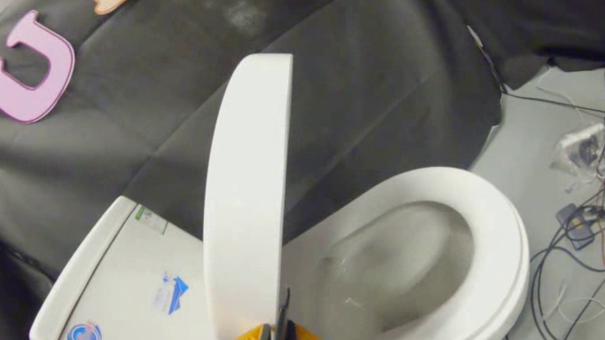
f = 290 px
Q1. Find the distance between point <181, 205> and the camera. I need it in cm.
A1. 64.0 centimeters

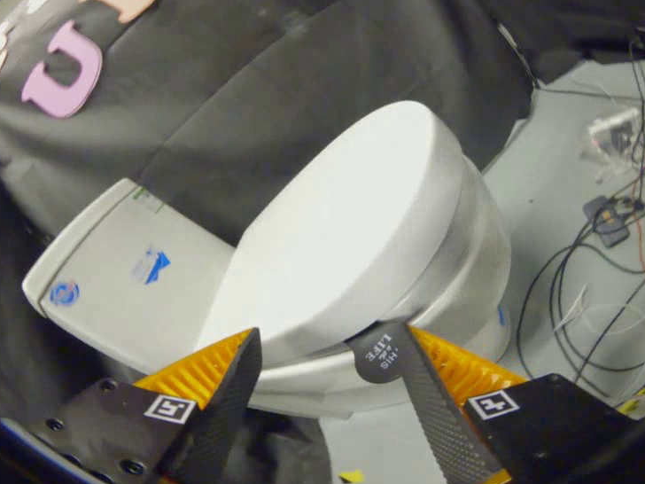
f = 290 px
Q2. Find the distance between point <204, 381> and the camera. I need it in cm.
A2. 9.3 centimeters

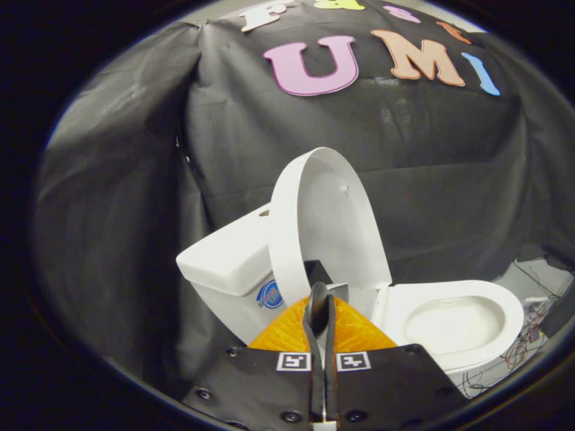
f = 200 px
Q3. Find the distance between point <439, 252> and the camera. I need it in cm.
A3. 58.4 centimeters

